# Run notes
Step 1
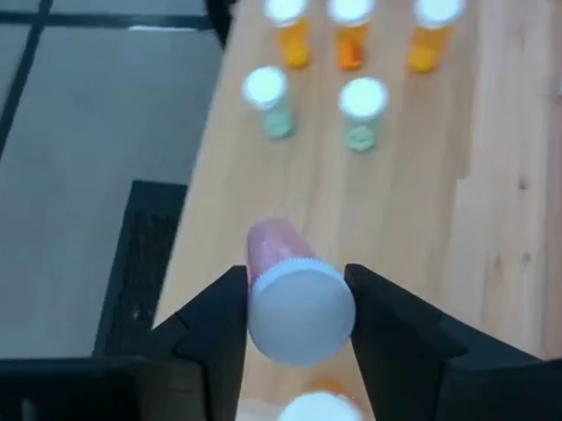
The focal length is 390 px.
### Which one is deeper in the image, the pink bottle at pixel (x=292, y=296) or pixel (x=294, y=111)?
Farther: pixel (x=294, y=111)

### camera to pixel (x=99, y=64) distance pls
I'd estimate 1584 mm.

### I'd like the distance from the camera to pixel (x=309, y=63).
That's 316 mm.

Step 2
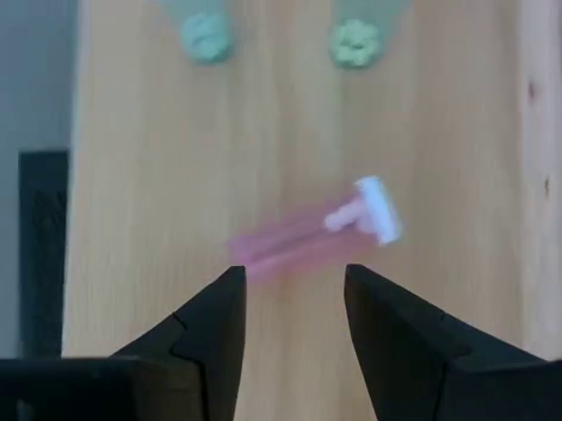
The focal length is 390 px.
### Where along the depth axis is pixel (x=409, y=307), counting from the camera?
Estimated at 79 mm.

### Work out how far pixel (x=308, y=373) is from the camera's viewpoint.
160 mm.

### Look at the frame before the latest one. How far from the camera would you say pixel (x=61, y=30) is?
I'd estimate 1674 mm.

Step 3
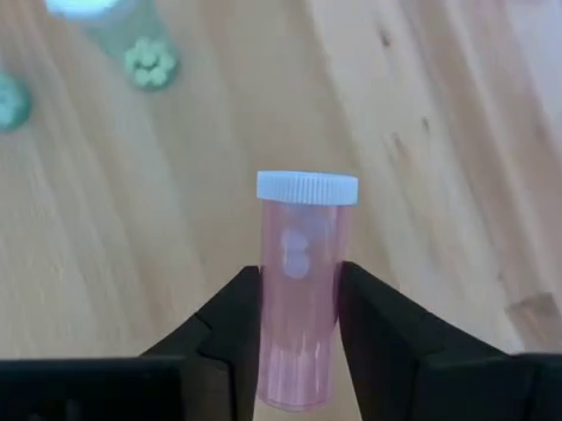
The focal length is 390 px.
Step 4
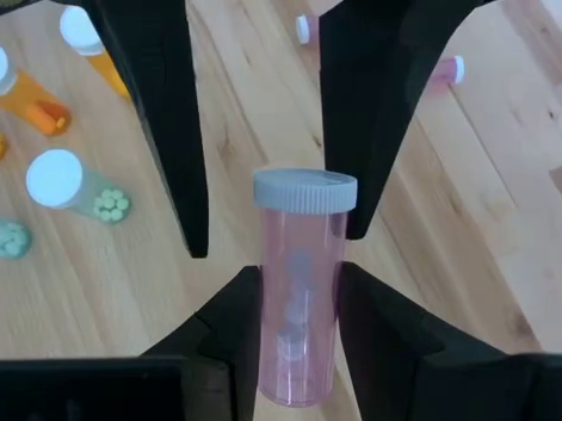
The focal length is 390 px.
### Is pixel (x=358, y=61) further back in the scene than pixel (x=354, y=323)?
yes

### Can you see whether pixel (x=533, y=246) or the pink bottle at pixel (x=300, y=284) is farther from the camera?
Pixel (x=533, y=246), I'd say.

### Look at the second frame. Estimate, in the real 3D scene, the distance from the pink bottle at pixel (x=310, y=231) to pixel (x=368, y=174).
Around 34 mm.

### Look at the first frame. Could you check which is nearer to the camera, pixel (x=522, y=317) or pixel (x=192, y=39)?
Closer: pixel (x=522, y=317)

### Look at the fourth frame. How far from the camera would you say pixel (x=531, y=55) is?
It's about 409 mm away.

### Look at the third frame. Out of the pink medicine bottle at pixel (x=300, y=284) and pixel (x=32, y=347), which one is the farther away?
Looks like pixel (x=32, y=347).

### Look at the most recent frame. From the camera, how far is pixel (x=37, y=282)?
215 mm from the camera.

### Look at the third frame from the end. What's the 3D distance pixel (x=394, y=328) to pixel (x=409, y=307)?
Around 6 mm, point to point.

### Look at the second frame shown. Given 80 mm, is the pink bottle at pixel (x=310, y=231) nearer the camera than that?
no

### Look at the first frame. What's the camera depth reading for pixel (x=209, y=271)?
286 mm or so.

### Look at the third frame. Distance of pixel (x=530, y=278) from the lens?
Maybe 312 mm.

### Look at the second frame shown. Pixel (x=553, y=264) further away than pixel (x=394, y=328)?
yes

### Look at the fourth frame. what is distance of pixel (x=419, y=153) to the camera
About 387 mm from the camera.

